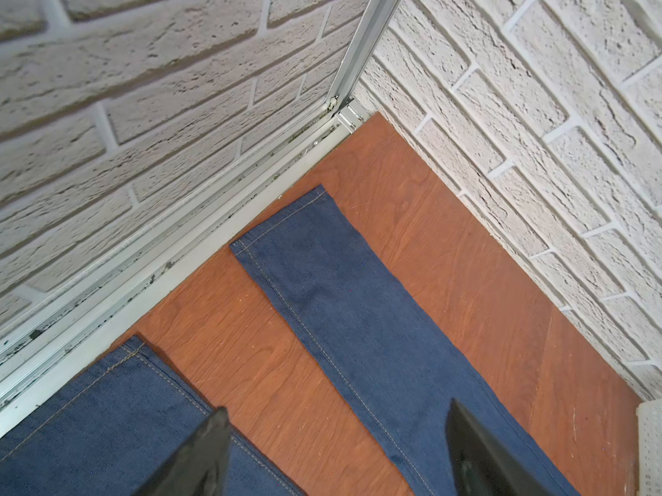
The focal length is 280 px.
Depth-wise, the surface at 135,164 or the surface at 608,335: which comes first?
The surface at 135,164
Identify the one closer to the camera: the surface at 234,175 or the surface at 578,296.
The surface at 234,175
What's the camera's distance to the surface at 75,262?
28.0 cm
